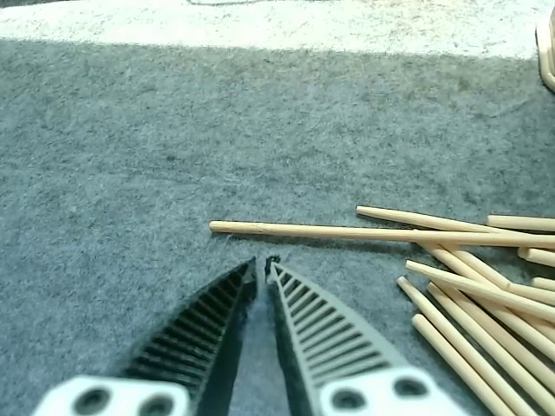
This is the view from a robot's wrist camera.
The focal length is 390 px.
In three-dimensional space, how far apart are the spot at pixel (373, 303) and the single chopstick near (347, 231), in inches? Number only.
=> 1.4
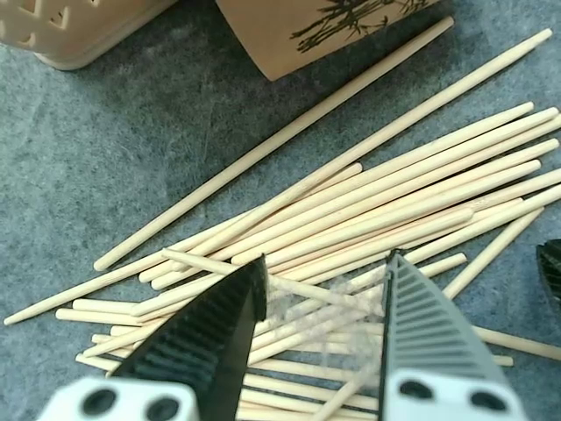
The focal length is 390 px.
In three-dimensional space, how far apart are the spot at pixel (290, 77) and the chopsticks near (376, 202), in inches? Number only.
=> 2.6
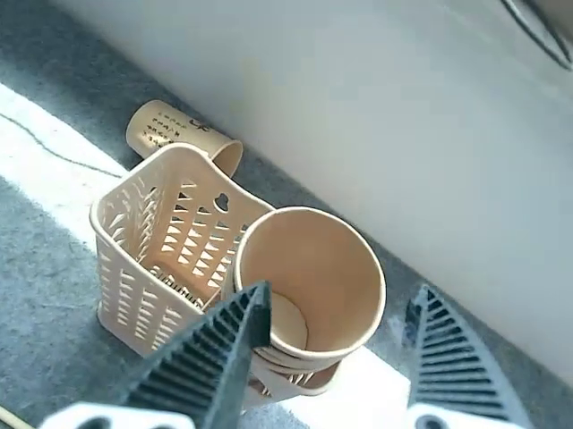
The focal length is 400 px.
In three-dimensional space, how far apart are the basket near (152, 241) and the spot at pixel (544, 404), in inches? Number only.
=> 17.8
